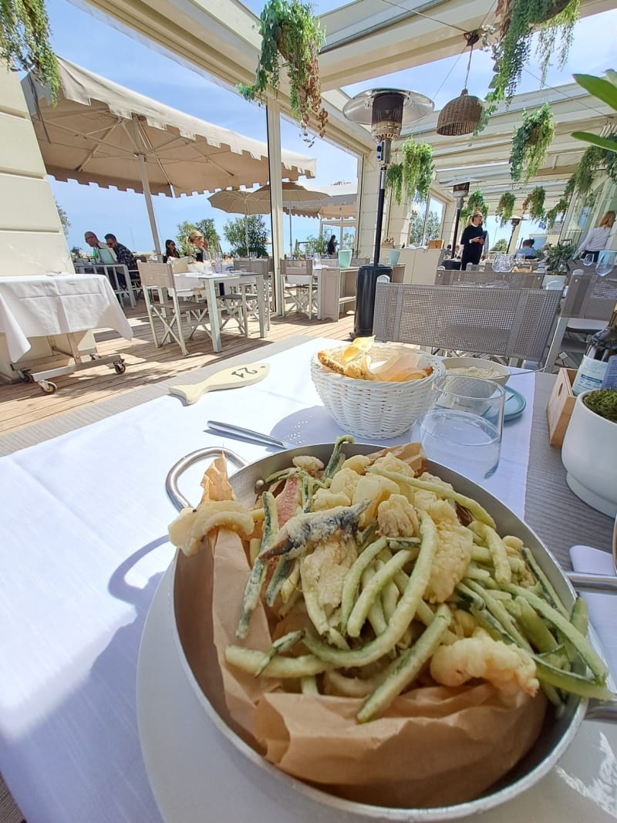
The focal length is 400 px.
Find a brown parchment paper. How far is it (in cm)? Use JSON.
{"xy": [329, 727], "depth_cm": 18.9}
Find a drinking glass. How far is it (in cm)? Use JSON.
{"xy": [464, 425], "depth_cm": 44.2}
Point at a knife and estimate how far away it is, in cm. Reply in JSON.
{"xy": [247, 434], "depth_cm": 52.0}
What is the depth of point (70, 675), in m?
0.287
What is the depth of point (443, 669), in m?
0.204
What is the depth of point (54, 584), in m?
0.343
